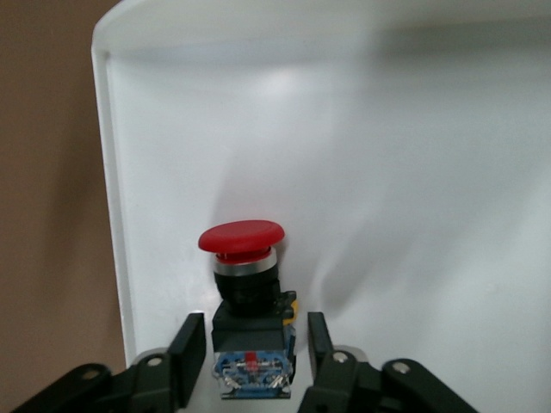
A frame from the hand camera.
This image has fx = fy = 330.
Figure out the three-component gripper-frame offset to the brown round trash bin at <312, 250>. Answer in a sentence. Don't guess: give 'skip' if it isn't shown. skip
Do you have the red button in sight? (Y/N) Y
